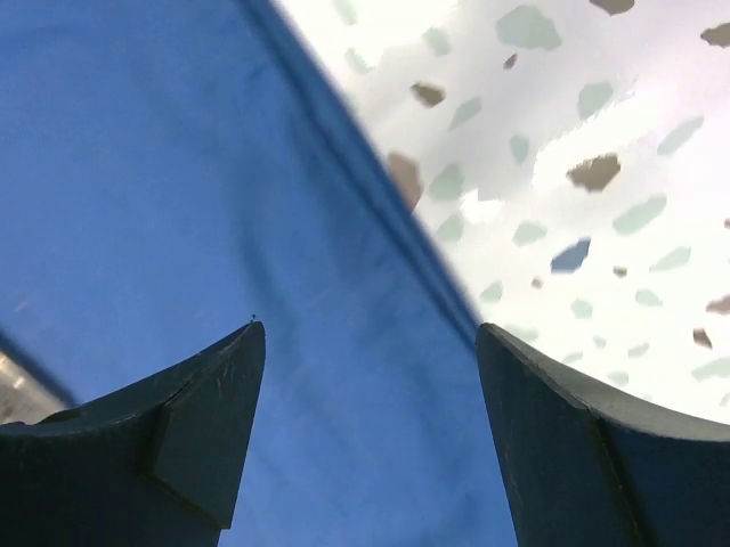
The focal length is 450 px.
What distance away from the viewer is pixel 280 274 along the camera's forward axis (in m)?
0.226

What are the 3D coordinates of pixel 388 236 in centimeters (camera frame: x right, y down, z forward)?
(0.6, -2.0, 20.3)

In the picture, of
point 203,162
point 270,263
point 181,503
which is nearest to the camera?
point 181,503

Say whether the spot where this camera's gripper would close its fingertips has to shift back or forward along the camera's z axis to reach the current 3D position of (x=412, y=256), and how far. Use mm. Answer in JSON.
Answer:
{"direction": "forward", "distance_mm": 57}

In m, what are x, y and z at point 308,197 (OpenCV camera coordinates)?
(-0.029, -0.037, 0.201)

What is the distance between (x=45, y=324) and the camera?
0.280 meters

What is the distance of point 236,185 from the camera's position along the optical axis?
20.4 cm

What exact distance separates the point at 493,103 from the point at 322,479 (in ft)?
0.864

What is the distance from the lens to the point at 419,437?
0.887 ft

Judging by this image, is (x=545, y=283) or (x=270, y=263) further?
(x=270, y=263)

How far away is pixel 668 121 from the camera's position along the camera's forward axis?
0.159 meters

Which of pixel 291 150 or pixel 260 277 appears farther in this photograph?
pixel 260 277

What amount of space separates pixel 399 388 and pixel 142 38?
0.204 m

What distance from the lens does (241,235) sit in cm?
21.8

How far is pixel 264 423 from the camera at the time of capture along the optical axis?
0.292 m

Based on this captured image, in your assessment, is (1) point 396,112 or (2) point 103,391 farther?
(2) point 103,391

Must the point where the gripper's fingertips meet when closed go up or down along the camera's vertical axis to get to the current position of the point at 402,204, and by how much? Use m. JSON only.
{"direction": "up", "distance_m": 0.051}

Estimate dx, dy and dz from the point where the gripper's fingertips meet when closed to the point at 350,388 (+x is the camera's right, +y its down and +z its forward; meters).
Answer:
(-0.012, 0.044, 0.109)

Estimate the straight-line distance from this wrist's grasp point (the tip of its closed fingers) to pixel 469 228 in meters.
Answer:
0.075

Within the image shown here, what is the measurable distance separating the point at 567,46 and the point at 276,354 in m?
0.202

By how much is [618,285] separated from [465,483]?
161 millimetres

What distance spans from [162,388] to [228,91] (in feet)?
0.448

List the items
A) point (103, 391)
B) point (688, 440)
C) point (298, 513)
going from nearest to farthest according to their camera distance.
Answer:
point (688, 440) < point (103, 391) < point (298, 513)

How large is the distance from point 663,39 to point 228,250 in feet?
0.644

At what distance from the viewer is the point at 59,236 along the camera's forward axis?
239mm

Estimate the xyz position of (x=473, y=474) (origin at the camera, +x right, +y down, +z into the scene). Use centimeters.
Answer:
(6.2, 12.0, 27.6)

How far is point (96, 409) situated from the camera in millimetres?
78
